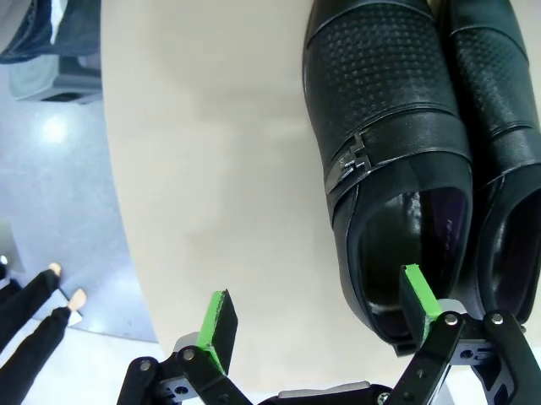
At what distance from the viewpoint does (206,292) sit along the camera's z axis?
0.27 metres

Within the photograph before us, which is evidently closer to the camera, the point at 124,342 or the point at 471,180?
the point at 471,180

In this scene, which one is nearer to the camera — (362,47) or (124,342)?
(362,47)

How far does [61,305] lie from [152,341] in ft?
2.02

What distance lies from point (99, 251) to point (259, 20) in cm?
151.0

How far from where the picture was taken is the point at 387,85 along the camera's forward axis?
0.458ft

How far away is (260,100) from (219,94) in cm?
3.1

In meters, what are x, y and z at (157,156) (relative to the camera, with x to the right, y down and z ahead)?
(-0.091, -0.040, 0.228)

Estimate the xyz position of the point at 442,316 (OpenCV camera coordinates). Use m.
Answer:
(0.058, 0.037, 0.089)

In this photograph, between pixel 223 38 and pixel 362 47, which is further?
pixel 223 38

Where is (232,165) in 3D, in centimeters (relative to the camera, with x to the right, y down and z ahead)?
(-3.1, -3.2, 22.8)

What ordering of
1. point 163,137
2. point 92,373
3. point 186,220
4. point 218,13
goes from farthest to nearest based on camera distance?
point 92,373 → point 186,220 → point 163,137 → point 218,13

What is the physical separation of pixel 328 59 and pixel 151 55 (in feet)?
0.44

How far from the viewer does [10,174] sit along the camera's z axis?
1.26 metres

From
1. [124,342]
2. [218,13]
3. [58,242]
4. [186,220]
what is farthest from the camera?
[124,342]

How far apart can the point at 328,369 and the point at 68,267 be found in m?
1.68

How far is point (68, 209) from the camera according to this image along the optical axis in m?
1.30

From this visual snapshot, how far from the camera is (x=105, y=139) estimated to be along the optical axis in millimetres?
1165

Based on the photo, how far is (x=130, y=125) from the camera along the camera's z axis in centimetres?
22.0

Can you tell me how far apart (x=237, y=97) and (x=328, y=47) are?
0.255 ft

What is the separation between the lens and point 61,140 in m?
1.18

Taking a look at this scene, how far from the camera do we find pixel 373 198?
0.14 meters

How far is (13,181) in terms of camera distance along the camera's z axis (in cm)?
127.8
